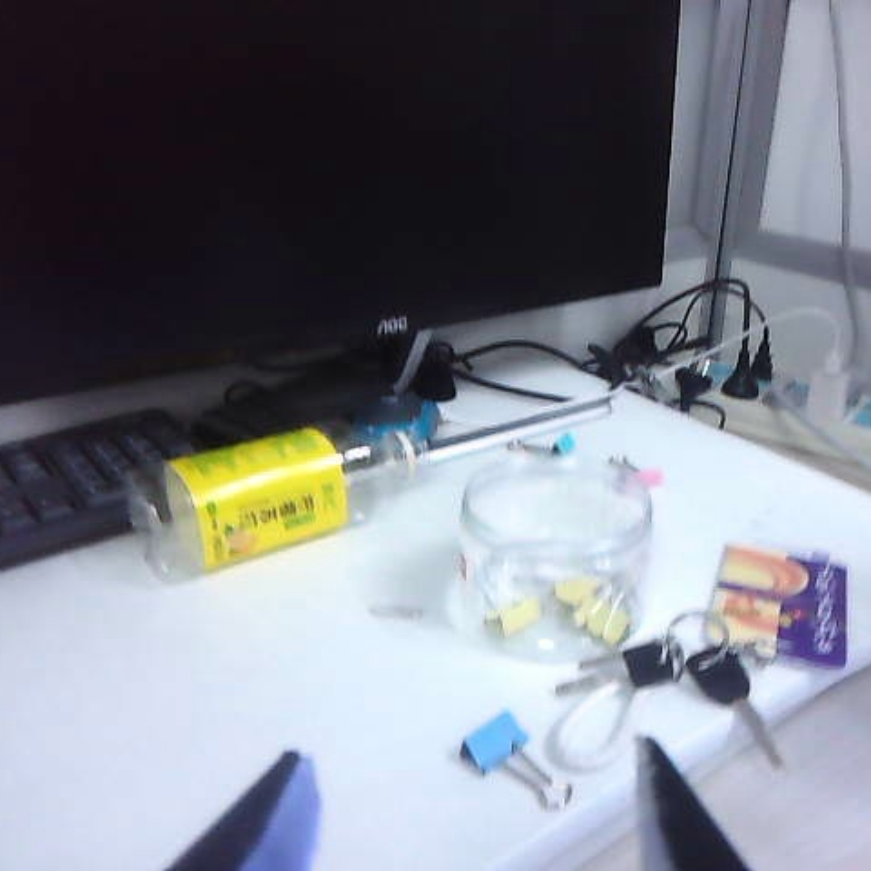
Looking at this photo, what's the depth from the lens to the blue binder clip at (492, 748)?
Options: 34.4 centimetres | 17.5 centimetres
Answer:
34.4 centimetres
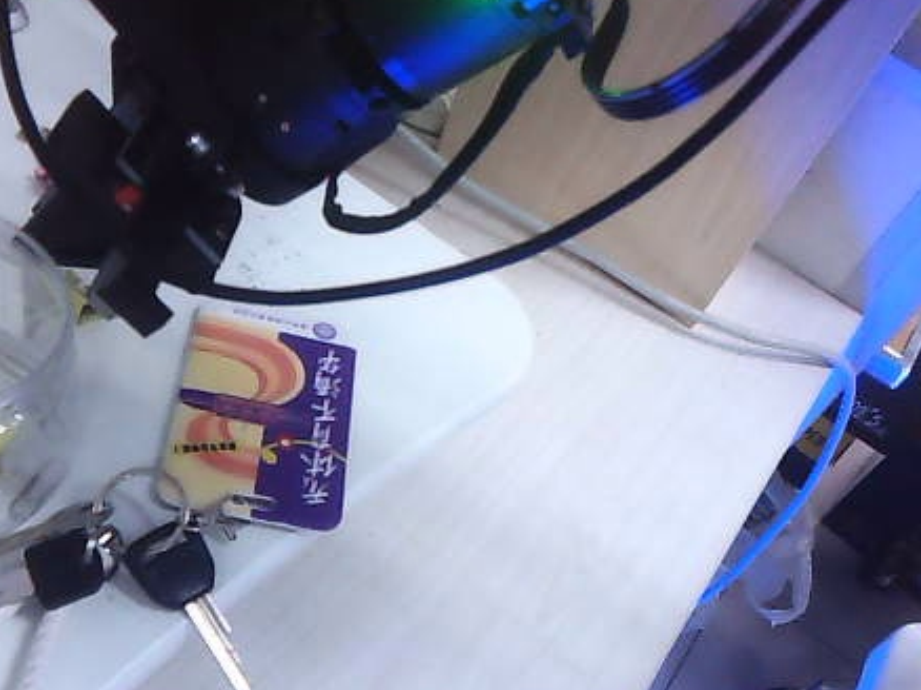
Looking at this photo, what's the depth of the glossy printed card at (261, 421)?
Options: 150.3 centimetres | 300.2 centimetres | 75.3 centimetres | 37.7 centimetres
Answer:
37.7 centimetres
